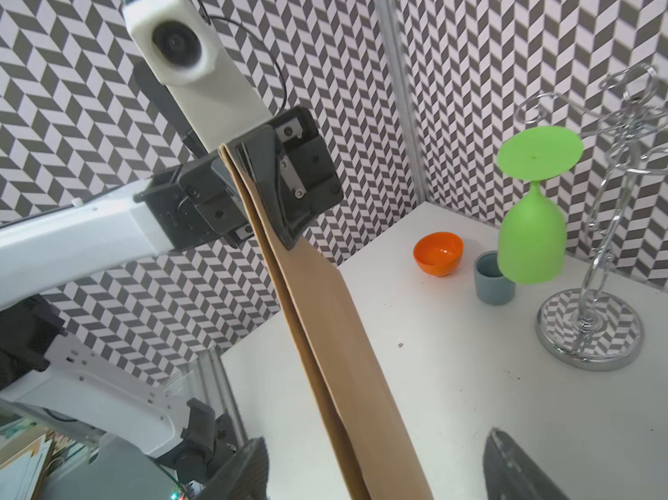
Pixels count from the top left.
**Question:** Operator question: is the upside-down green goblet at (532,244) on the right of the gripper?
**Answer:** yep

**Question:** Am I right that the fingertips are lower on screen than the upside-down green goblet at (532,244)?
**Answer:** yep

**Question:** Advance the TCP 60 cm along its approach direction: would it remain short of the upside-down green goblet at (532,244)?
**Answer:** nope

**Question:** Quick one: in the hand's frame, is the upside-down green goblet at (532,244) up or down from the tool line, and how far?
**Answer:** down by 5.2 cm

